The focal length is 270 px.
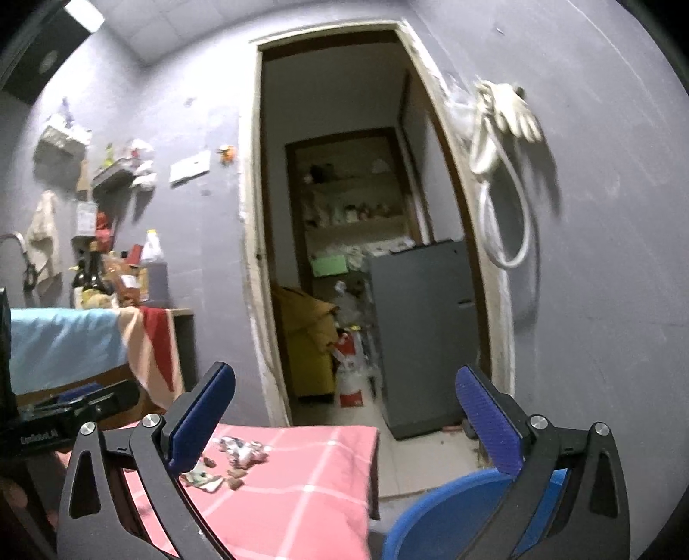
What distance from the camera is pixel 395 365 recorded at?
1052 millimetres

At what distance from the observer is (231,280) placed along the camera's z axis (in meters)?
0.747

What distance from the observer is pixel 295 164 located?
202.3 centimetres

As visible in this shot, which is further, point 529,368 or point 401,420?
point 401,420

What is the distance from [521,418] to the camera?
0.062m

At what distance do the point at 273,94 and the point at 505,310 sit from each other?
6.101 feet

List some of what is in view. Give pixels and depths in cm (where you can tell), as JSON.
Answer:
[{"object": "trash", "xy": [232, 461], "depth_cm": 27.2}, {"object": "blue bin", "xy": [448, 512]}, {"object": "pink cloth", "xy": [301, 495], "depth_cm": 21.0}]

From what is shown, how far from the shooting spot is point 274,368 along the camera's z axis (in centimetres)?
75.3

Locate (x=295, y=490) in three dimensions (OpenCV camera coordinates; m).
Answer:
(-0.051, 0.221, 0.223)

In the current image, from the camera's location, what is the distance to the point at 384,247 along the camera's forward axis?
2.002 m

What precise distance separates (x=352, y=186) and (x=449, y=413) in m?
1.763

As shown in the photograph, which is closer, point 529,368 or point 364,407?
point 529,368

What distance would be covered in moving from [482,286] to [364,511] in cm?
73.0

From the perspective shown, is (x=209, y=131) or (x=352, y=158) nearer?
(x=209, y=131)

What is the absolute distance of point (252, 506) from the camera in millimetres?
199

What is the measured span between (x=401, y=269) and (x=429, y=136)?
3.007ft

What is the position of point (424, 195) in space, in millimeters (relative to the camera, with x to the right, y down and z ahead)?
(593, -655, 1750)

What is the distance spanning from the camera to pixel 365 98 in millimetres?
1610
